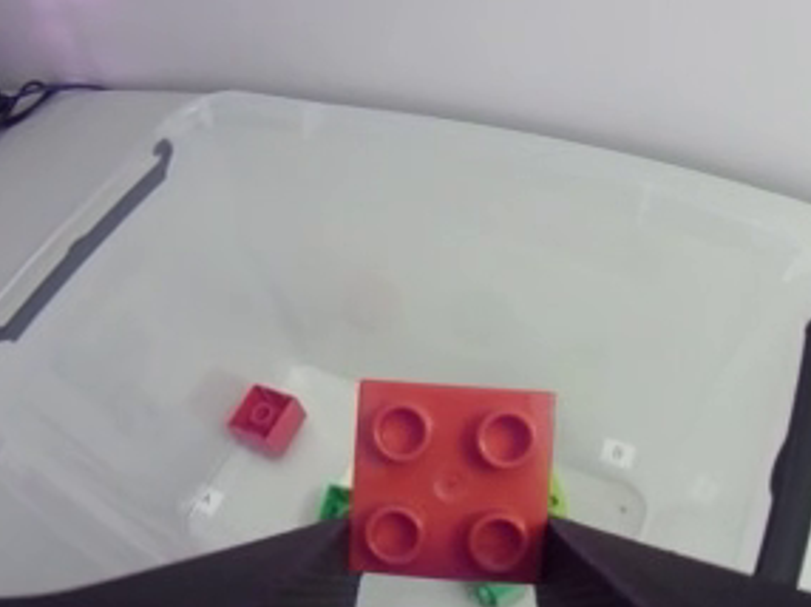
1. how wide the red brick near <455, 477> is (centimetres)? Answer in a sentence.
The real-world width of the red brick near <455, 477> is close to 3.1 centimetres.
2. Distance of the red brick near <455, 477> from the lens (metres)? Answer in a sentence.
The z-distance from the camera to the red brick near <455, 477> is 0.101 metres.
